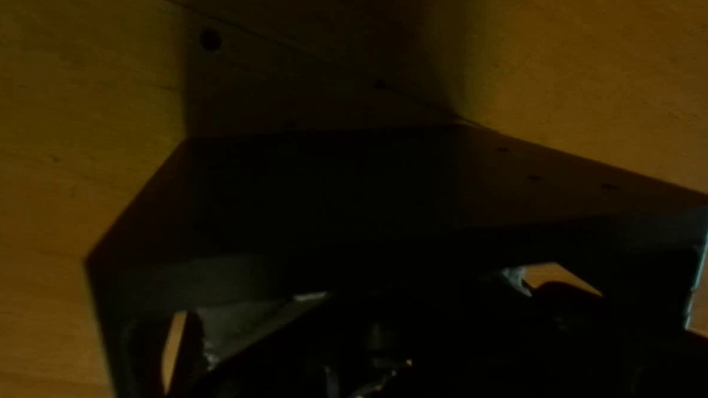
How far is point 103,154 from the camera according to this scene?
0.192 metres

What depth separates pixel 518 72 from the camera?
0.223 metres

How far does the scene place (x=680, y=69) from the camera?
0.798ft

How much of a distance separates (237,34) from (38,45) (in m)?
0.077

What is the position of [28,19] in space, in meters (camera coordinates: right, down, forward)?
(-0.127, -0.070, 0.172)

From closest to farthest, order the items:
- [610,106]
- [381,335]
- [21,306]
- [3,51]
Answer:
[381,335] → [3,51] → [21,306] → [610,106]

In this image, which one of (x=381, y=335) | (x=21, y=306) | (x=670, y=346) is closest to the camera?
(x=670, y=346)

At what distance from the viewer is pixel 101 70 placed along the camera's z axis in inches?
7.18

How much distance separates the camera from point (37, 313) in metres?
0.207

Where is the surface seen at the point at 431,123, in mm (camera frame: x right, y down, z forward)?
(39, -38, 221)

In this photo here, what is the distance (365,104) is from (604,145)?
0.142 m

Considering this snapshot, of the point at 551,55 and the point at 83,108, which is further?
the point at 551,55

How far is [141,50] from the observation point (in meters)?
0.183

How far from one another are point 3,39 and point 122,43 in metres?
0.043

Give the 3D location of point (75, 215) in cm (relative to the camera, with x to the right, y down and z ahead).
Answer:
(-12.6, 0.7, 19.8)

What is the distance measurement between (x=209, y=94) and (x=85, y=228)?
0.275 ft

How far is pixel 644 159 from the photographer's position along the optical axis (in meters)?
0.257

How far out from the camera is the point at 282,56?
0.643 ft

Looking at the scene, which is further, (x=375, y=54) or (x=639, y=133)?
(x=639, y=133)

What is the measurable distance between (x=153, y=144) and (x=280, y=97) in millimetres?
60

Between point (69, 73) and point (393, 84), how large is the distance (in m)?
0.140

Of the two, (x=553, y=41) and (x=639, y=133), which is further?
(x=639, y=133)

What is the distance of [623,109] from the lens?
243 millimetres
